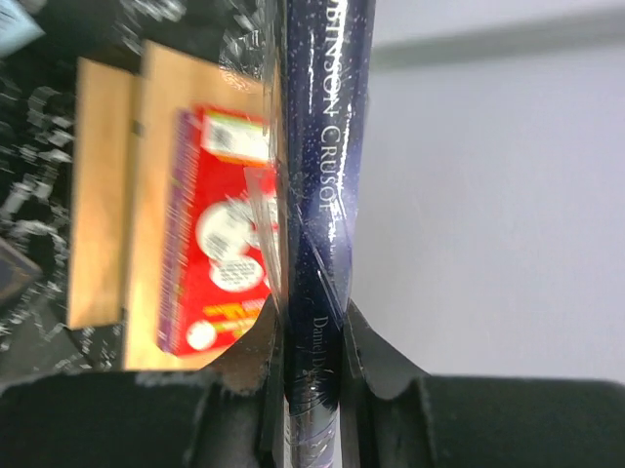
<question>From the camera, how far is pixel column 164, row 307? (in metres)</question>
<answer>About 0.319 metres</answer>
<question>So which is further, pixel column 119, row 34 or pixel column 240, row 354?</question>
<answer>Pixel column 119, row 34</answer>
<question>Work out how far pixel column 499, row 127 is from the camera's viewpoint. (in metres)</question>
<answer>About 0.466 metres</answer>
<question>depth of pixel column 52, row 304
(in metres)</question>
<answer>About 0.420 metres</answer>
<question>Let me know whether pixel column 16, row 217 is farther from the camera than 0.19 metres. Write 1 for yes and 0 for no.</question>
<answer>1</answer>
